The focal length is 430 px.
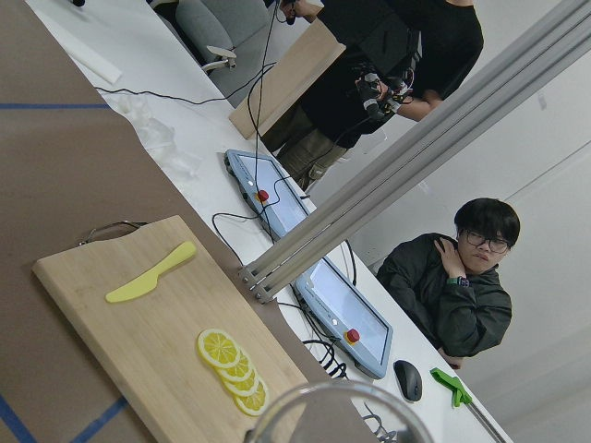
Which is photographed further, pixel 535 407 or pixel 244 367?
pixel 535 407

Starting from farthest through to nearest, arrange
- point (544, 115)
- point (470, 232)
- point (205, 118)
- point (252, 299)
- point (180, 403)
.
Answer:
point (544, 115)
point (470, 232)
point (205, 118)
point (252, 299)
point (180, 403)

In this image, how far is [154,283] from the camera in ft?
1.744

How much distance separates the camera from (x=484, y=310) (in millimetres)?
1424

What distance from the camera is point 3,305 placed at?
40.8 centimetres

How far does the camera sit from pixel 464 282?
1433 mm

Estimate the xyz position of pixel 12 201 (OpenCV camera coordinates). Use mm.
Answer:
(-324, -21, 485)

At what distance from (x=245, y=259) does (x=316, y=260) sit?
0.321m

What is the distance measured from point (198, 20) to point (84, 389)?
7.238 ft

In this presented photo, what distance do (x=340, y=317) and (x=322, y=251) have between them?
1.383 feet

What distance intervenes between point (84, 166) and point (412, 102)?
1.252 m

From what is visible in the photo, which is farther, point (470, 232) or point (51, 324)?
point (470, 232)

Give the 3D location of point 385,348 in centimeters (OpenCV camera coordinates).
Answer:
(22.0, 31.9, 105.8)

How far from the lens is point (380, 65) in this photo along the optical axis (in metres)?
1.129

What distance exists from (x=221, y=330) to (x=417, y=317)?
39.01 inches

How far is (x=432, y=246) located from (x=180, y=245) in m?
1.130

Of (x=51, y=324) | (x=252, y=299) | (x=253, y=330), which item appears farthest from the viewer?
(x=252, y=299)

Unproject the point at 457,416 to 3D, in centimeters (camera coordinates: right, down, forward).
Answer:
(44.4, 54.3, 117.6)

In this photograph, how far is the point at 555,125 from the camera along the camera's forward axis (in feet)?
7.060

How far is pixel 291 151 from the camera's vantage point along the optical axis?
1.670m

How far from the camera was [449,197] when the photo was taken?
7.948 ft

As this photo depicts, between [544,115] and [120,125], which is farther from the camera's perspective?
[544,115]

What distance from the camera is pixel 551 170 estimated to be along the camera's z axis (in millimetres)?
2204
